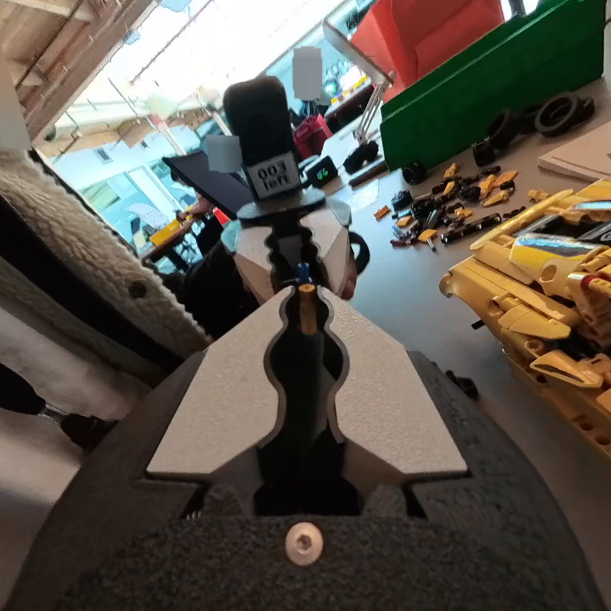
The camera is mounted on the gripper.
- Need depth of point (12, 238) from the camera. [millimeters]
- It's roughly 244 millimeters from the lens.
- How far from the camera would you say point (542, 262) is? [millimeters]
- Depth: 155 millimeters.
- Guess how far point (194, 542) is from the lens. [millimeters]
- Approximately 48 millimeters.
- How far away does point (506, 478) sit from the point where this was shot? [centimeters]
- It's 6.0 centimeters away.
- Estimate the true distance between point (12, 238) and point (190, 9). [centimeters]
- Best guess: 635.2 centimeters.
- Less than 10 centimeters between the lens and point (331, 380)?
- no
